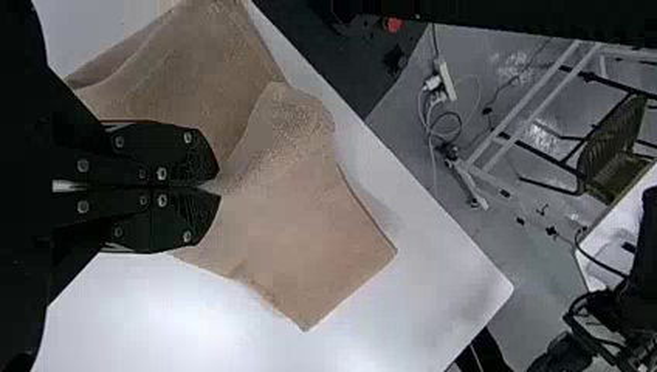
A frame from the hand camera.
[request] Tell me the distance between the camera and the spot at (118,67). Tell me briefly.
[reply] 0.26m, roughly.
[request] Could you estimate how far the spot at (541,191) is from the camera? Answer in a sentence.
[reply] The spot at (541,191) sits about 2.32m away.
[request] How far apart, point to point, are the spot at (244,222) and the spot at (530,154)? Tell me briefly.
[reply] Best guess: 2.19m.
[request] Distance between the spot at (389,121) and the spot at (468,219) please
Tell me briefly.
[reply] Estimated: 0.98m.
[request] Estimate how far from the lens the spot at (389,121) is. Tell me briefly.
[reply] 1.46m, roughly.
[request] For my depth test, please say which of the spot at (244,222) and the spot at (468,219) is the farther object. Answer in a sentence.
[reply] The spot at (468,219) is more distant.
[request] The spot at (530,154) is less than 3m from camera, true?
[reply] yes
